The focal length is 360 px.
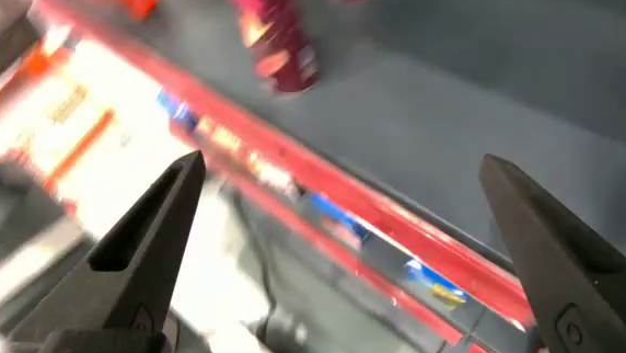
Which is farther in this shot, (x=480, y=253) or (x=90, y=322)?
(x=480, y=253)

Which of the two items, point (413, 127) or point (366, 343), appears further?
point (366, 343)

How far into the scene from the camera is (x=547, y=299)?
0.09 m

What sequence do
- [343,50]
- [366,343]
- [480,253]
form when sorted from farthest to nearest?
[366,343] → [343,50] → [480,253]

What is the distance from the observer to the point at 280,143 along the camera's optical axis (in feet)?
1.15

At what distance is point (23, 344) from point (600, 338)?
0.11m

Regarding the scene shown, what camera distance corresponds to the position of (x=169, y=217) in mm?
97

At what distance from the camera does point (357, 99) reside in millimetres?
348

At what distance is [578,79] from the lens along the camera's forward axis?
306 mm

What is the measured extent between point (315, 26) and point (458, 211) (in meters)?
0.25

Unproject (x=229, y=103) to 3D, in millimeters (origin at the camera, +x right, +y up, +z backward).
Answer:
(-85, 74, -372)

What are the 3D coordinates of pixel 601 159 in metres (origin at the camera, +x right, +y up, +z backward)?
(0.222, 0.013, -0.274)

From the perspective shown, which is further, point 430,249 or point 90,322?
point 430,249

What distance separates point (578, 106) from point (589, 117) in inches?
0.50

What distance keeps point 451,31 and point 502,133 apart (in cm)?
12.4

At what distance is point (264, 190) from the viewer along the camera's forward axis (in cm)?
73.9

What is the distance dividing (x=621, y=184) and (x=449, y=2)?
23.3 cm

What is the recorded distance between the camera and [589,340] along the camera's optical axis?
0.07m

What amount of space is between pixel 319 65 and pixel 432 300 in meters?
0.42

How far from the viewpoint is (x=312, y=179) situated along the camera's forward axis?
1.150 feet

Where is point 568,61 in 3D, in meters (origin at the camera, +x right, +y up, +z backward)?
(0.226, 0.101, -0.314)

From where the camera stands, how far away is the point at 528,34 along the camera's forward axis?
33.5 cm

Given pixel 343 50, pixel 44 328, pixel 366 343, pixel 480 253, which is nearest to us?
pixel 44 328
